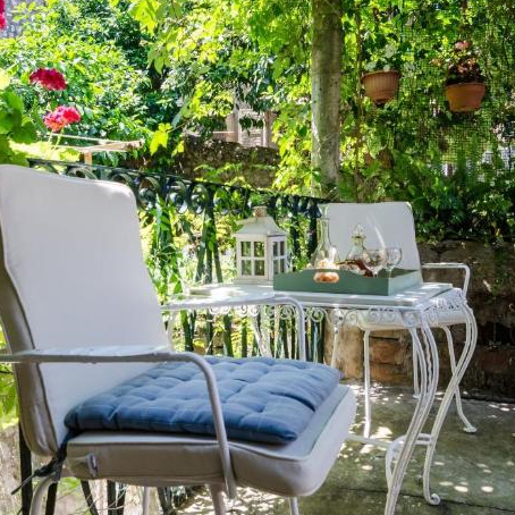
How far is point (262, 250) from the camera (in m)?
2.596
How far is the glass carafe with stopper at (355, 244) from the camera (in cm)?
241.0
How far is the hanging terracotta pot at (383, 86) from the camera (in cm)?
433.2
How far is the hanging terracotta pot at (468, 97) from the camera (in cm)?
418.8
